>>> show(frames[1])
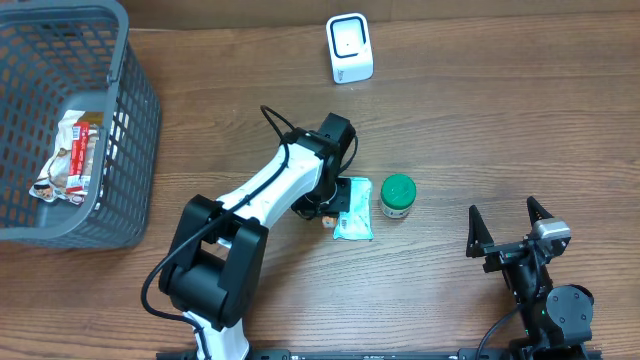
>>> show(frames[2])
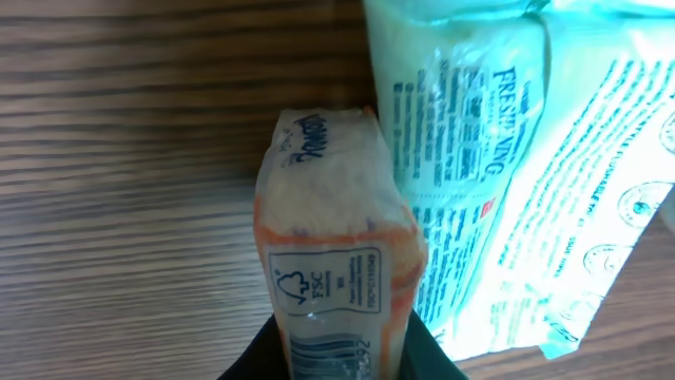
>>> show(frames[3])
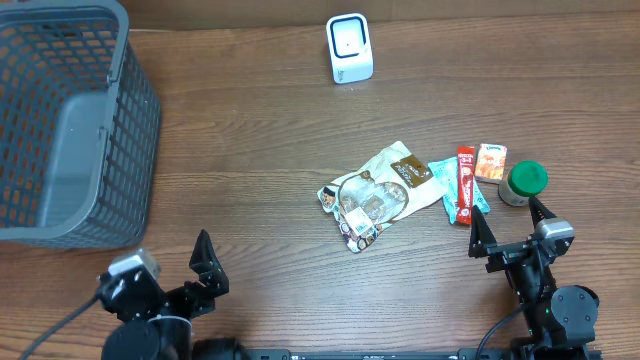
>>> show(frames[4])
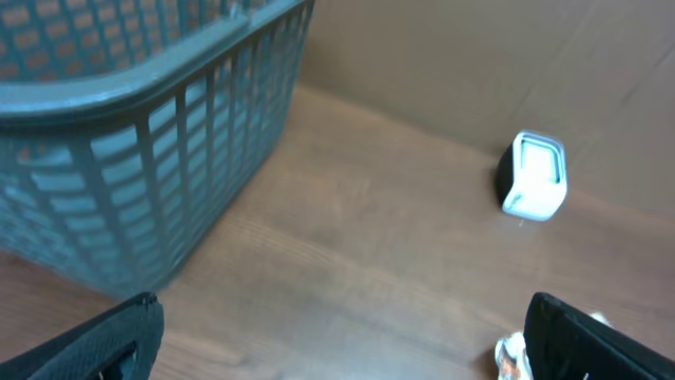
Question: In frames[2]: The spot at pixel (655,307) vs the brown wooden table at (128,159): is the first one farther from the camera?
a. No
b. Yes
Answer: b.

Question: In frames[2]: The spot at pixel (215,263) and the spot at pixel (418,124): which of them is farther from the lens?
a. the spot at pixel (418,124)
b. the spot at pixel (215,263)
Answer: b.

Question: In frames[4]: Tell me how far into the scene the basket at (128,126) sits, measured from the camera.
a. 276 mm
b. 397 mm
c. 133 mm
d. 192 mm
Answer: d.

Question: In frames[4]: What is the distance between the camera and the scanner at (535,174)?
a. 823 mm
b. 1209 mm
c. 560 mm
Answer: c.

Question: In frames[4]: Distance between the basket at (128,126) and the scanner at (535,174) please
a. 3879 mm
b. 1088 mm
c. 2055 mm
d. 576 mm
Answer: d.

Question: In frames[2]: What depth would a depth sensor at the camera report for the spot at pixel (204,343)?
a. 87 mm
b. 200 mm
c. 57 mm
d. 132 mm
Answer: d.

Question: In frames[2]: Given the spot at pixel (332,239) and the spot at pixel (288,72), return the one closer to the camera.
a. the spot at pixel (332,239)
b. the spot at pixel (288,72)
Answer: a.

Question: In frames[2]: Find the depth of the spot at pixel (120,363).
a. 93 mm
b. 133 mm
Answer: b.

